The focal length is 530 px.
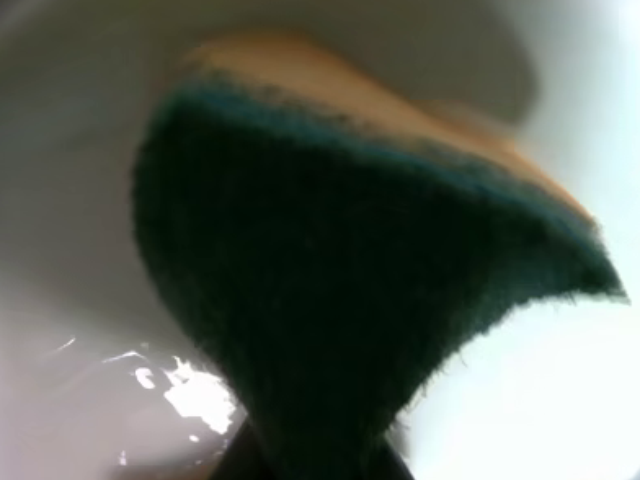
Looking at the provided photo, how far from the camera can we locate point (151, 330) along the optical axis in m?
0.093

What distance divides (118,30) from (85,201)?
0.026 meters

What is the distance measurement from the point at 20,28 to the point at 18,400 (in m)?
0.063

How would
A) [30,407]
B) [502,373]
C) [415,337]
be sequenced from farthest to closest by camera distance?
[502,373] > [30,407] > [415,337]

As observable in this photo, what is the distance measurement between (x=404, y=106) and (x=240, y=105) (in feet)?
0.087

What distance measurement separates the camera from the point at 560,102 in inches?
3.63

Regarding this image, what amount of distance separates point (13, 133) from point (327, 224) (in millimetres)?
47

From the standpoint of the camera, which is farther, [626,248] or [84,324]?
[626,248]

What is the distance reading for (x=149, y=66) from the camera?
7.4 centimetres

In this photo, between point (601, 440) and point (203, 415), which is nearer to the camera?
point (203, 415)

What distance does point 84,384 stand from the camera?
0.095 meters

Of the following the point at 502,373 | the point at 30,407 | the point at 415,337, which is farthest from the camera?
the point at 502,373

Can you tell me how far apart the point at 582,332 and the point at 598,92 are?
5.3cm

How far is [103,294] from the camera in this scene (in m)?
0.088

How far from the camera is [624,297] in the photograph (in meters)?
0.116

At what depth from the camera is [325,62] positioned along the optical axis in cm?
7.9

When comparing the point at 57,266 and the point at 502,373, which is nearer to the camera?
the point at 57,266

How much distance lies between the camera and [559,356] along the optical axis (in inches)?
4.70

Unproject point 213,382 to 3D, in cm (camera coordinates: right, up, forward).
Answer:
(-2.0, -2.7, 10.0)

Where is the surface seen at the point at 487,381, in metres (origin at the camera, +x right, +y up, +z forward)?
(0.037, -0.031, 0.117)

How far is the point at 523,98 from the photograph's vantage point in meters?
0.090

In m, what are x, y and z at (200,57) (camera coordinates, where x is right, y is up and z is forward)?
(-0.017, 0.026, 0.075)

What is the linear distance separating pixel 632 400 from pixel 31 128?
0.470 feet
